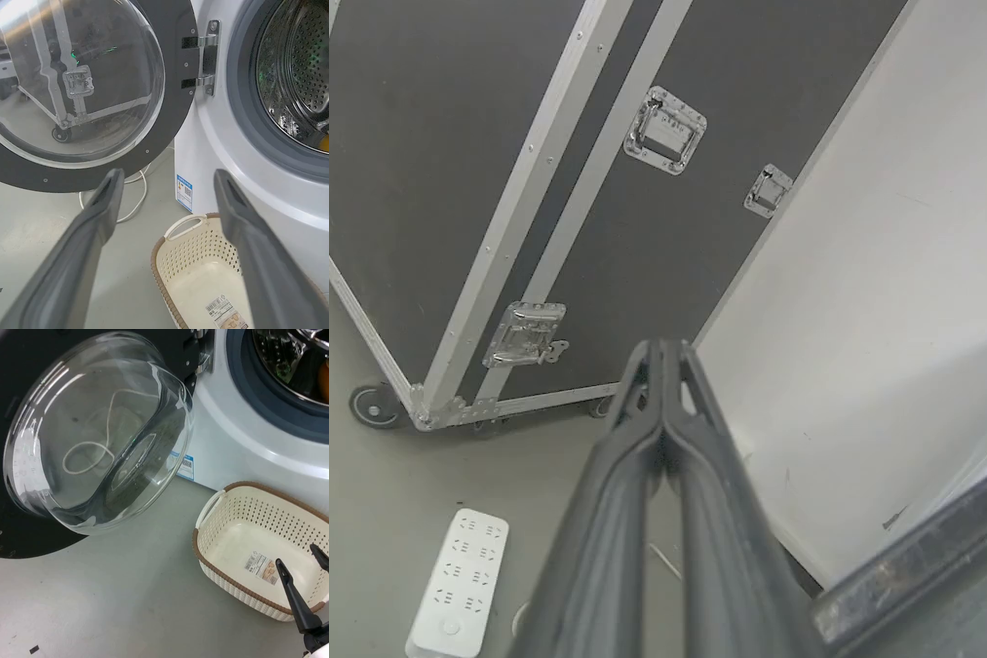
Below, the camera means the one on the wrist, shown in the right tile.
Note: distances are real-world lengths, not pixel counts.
As the crow flies, the spot at column 446, row 378 to the spot at column 753, row 60 is 31.1 in.
The spot at column 448, row 255 lies at roughly 33.2 in from the camera.
Between the spot at column 487, row 466 and the spot at column 481, row 164, the one closer to the camera is the spot at column 481, row 164.
Measured from the camera, the spot at column 932, row 200 is 37.0 in away.
From the lens, the spot at column 946, row 217 is about 36.8 in away.
The distance from the camera to the spot at column 753, row 60 is 33.1 in.
